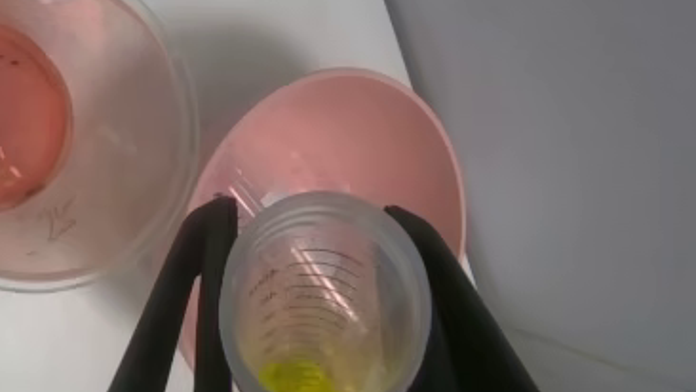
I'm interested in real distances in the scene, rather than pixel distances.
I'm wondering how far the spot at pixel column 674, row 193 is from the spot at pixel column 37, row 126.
10.9 inches
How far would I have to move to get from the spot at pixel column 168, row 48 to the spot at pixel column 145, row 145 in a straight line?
1.7 inches
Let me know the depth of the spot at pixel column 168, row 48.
10.4 inches
